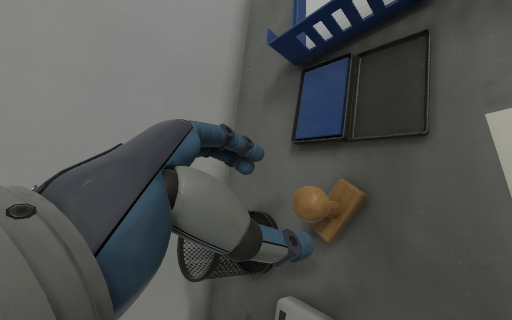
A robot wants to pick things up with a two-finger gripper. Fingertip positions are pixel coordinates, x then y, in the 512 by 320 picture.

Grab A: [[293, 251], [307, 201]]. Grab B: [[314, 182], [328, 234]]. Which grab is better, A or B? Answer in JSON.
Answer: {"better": "B", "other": "finger_hits_object"}

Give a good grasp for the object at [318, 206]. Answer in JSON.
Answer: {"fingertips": [[315, 235], [326, 179]]}

